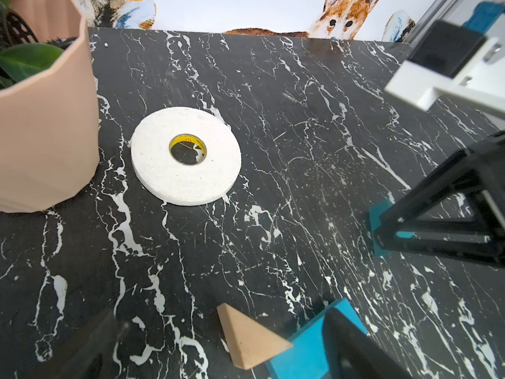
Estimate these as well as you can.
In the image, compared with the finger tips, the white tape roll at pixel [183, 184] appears higher.
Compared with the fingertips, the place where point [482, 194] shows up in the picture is higher.
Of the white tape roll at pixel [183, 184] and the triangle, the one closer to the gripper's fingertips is the triangle.
